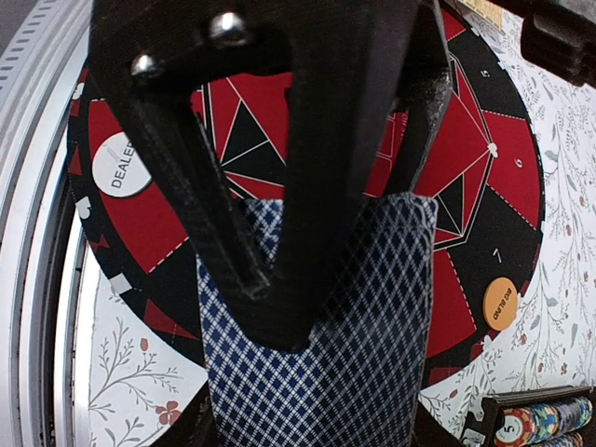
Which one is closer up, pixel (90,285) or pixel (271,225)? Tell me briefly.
I'd say pixel (271,225).
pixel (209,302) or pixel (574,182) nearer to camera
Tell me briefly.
I'd say pixel (209,302).
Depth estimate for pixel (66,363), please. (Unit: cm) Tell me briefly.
Pixel (66,363) sits about 15.7 centimetres away.
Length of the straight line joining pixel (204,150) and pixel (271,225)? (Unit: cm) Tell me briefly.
Around 2.2 centimetres, point to point.
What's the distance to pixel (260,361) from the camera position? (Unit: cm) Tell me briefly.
Its depth is about 6.8 centimetres.
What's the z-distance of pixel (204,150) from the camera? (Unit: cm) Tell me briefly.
6.5 centimetres, roughly.
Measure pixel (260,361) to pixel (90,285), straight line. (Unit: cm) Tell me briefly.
Looks like 16.3 centimetres.
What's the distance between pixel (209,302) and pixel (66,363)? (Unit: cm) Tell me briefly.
I get 17.8 centimetres.
